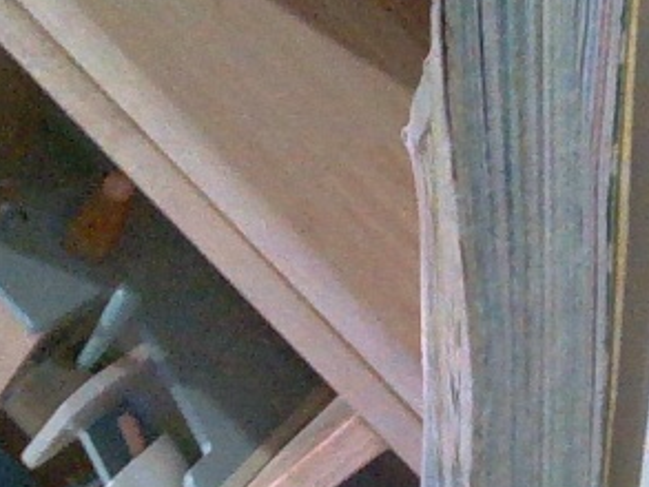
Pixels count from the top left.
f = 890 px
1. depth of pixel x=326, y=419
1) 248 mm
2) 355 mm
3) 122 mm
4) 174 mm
2
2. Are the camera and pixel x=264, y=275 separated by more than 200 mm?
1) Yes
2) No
1
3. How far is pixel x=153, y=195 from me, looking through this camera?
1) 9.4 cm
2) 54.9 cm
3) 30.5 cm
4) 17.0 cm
3
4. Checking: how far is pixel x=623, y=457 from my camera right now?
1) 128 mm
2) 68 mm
2
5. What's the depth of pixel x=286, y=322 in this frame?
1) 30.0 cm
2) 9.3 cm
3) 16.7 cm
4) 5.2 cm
1
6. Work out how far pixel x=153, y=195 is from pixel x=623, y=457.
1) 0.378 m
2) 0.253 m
2
